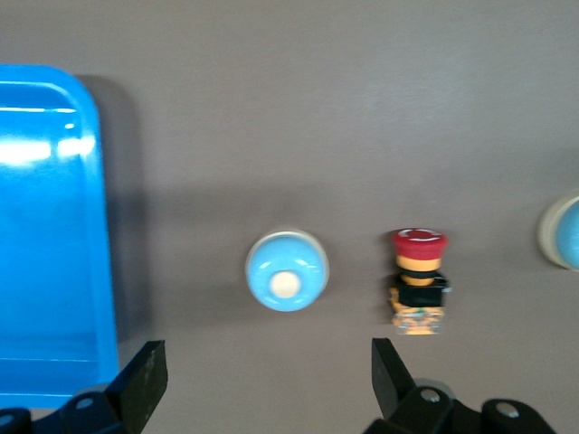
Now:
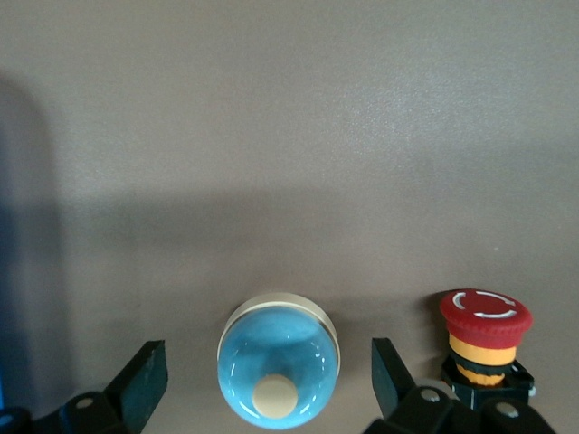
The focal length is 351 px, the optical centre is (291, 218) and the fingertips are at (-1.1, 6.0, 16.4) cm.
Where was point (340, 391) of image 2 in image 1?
[328, 295]
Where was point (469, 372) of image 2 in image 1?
[409, 278]
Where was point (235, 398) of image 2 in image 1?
[259, 289]
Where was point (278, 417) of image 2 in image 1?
[287, 296]
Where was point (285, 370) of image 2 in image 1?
[291, 269]
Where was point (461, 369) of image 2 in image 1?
[406, 277]
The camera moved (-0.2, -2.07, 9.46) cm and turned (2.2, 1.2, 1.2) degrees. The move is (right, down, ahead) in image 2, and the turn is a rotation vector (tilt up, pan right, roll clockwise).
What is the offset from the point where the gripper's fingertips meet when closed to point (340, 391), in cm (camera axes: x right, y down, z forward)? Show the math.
Same point in image 1: (328, 295)
Lens distortion: small
With the camera's turn undone = (328, 295) rotated by (-2.2, -1.2, -1.2) degrees = (323, 308)
Shift in y = 308 - 391 = -83 px
Pixels from centre = 308 - 218 = 90 px
Depth = (focal length * move down - pixels from centre * move ahead) / shift = (351 * (-2.07) - 90 * 9.46) / (-83) = (-726.57 - 851.4) / (-83) = -1577.97 / (-83) = 19.0 cm
Right of the camera = (x - centre x) * depth / focal length = (340 - 291) * 19.0 / 351 = 2.7 cm
Down from the camera = (y - centre y) * depth / focal length = (391 - 218) * 19.0 / 351 = 9.4 cm
From the fingertips = (right, down, depth) - fingertips = (2.7, 9.4, 19.0) - (-1.1, 6.0, 16.4) = (3.8, 3.4, 2.6) cm
Between the fingers? no
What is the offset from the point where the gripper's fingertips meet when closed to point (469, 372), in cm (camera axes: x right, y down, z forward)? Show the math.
Same point in image 1: (409, 278)
Lens distortion: small
With the camera's turn undone = (409, 278) rotated by (-2.2, -1.2, -1.2) degrees = (403, 289)
Shift in y = 289 - 372 = -83 px
Pixels from centre = 289 - 218 = 71 px
Depth = (focal length * move down - pixels from centre * move ahead) / shift = (351 * (-2.07) - 71 * 9.46) / (-83) = (-726.57 - 671.66) / (-83) = -1398.23 / (-83) = 16.8 cm
Right of the camera = (x - centre x) * depth / focal length = (469 - 291) * 16.8 / 351 = 8.5 cm
Down from the camera = (y - centre y) * depth / focal length = (372 - 218) * 16.8 / 351 = 7.4 cm
From the fingertips = (right, down, depth) - fingertips = (8.5, 7.4, 16.8) - (-1.1, 6.0, 16.4) = (9.6, 1.4, 0.4) cm
Between the fingers? no
